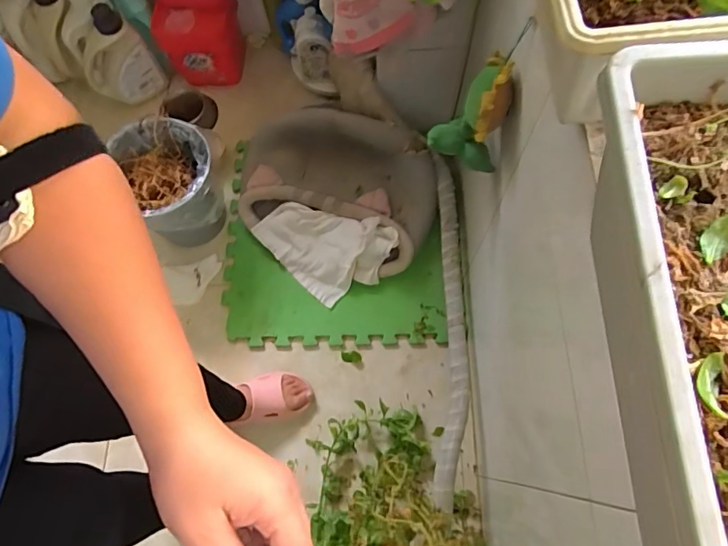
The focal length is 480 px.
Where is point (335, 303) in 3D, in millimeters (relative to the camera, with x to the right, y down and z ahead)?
(-71, 76, 1200)

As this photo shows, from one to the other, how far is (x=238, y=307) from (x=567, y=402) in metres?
0.803

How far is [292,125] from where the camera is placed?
1236 mm

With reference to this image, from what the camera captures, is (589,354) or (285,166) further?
(285,166)

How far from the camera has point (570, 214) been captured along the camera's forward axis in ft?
3.614

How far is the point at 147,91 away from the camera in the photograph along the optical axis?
55.66 inches

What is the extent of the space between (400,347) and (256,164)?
61.6 centimetres

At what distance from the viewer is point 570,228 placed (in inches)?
43.59

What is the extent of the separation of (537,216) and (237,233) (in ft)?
2.468

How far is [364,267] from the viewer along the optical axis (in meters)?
1.172

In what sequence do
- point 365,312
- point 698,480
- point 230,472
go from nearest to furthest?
point 698,480 < point 230,472 < point 365,312

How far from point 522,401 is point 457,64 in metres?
0.780

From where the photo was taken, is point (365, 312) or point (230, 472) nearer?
point (230, 472)

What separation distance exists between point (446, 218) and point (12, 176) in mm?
977

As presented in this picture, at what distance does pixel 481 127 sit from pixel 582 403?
68.9 cm

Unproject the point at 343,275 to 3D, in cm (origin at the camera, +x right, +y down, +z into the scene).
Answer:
(-5.0, 0.7, 116.9)

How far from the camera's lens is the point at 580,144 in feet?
3.348

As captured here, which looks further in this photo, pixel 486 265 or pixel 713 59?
pixel 486 265

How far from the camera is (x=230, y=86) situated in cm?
143.0

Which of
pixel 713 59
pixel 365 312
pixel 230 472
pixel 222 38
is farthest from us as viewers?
pixel 222 38

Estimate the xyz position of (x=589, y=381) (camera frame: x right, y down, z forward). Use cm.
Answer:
(50.2, 24.1, 106.9)

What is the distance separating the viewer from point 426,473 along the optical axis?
3.419 feet

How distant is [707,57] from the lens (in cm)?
31.0
